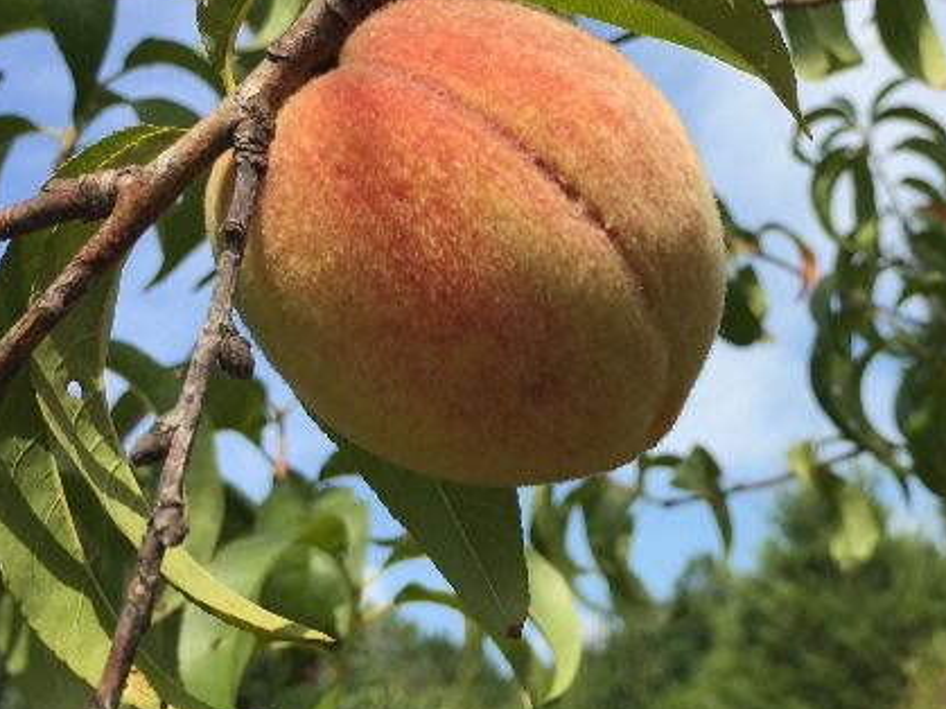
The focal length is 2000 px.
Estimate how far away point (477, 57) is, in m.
0.289
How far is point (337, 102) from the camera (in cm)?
28.5
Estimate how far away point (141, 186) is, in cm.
27.0
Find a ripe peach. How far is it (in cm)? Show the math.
Position in the image: (484, 247)
Edge pixels: (344, 48), (642, 450)
Span in pixels = √((642 - 344)² + (450 - 48)²) = 500 px
Physical span ≈ 7.0 cm
Depth = focal length · physical span / span in pixels = 2000 · 7.0 / 500 = 28.0 cm
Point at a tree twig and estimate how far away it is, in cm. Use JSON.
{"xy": [159, 513], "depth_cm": 23.0}
